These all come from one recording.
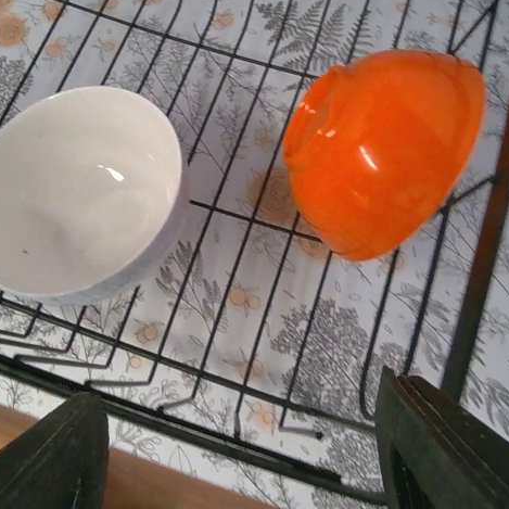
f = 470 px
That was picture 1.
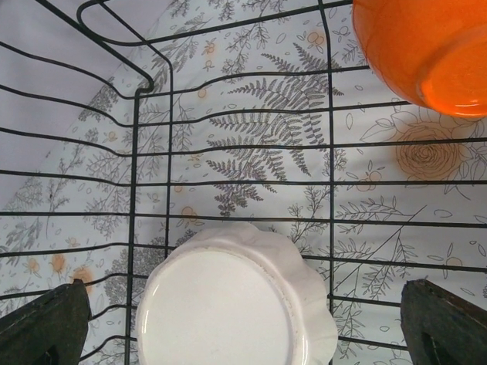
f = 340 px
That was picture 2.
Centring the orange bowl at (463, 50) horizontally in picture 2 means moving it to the left.
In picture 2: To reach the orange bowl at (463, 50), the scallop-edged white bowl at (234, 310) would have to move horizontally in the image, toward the right.
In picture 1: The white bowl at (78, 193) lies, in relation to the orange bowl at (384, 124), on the left side of it in the image.
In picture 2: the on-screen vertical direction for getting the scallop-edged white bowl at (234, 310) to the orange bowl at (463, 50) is up
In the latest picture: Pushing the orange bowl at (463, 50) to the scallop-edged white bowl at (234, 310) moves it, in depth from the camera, farther
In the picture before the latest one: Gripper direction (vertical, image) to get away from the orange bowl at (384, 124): down.
